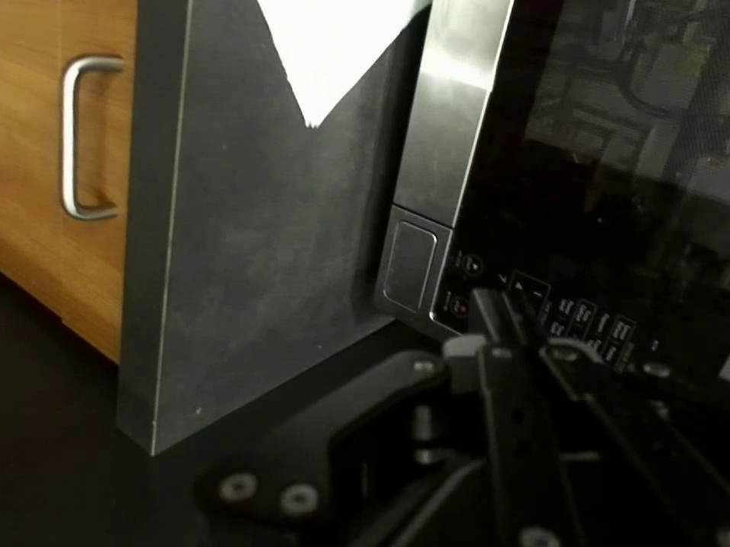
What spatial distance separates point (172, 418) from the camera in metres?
0.383

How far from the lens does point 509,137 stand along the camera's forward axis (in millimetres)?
376

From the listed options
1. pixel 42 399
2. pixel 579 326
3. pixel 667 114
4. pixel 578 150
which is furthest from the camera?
pixel 42 399

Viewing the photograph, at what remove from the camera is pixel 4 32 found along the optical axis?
403 millimetres

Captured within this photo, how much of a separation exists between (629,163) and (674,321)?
10.4 centimetres

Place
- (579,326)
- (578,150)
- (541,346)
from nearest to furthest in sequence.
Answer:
1. (541,346)
2. (578,150)
3. (579,326)

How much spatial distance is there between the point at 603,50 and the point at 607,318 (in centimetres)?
17.1

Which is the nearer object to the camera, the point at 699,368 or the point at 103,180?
the point at 699,368

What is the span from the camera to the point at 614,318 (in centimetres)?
36.5

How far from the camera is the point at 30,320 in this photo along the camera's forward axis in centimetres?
48.5

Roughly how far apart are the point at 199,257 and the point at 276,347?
0.437ft

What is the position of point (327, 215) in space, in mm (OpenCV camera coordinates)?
(-28, -44, 422)

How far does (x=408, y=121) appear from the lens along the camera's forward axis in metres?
0.414

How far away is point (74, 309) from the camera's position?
0.440 meters

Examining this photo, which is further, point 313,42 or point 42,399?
point 42,399

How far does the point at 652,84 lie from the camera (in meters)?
0.316

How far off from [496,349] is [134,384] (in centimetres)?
30.3

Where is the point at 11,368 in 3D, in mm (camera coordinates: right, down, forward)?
(-262, 71, 434)

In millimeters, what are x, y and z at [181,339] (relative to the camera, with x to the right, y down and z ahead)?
(-112, 41, 352)

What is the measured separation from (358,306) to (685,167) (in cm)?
30.1

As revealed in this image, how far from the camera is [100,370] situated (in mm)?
447

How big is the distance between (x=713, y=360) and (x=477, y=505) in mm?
321

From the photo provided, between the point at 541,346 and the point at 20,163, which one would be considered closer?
the point at 541,346
